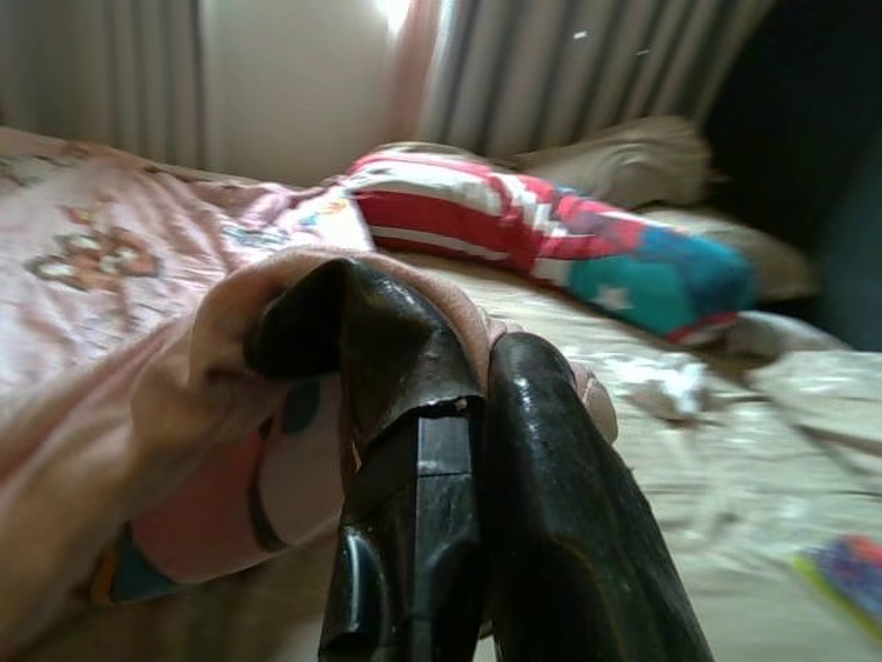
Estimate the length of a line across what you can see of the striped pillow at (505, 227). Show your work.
True size ≈ 82.3 cm
Endpoints: (347, 177), (750, 304)
Size in the image = √((750 − 347)² + (304 − 177)²) = 423 px
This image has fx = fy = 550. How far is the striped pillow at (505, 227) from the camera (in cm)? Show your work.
Depth = focal length × true size / size in the image = 550 × 82.3 / 423 = 107.0 cm
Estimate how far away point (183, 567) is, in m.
0.157
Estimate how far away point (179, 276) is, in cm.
85.1
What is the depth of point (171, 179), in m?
1.205
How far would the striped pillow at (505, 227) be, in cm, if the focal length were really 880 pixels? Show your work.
Depth = focal length × true size / size in the image = 880 × 82.3 / 423 = 171.2 cm
